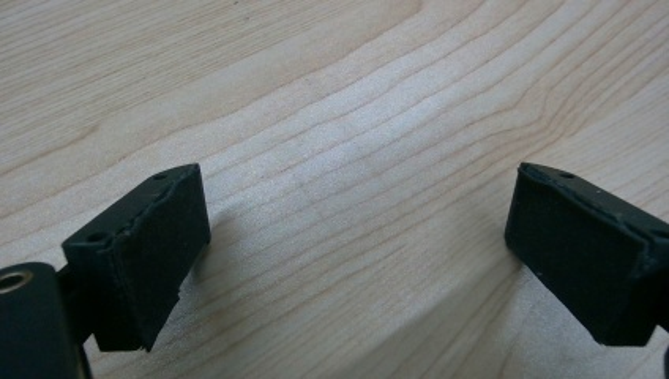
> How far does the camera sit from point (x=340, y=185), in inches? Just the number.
4.3
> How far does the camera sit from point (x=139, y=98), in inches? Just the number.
4.7
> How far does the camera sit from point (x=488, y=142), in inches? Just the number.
4.6
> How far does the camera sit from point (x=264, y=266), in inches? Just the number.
3.9
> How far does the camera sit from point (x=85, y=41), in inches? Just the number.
5.1
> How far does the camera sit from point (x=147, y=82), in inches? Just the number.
4.9
